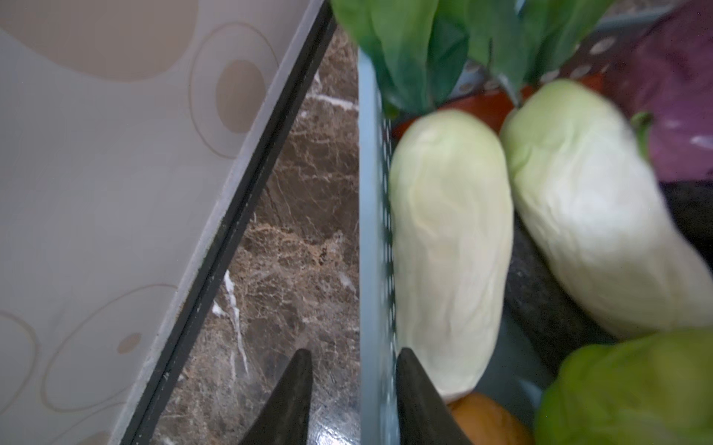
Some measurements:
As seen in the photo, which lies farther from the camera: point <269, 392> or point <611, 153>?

point <269, 392>

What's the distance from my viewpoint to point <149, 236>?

19.3 cm

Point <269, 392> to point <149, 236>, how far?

14.4 cm

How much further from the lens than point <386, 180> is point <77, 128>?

3.5 cm

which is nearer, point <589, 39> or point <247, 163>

point <589, 39>

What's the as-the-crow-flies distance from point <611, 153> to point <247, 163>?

25.5 cm

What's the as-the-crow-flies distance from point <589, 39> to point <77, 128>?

25.9 cm

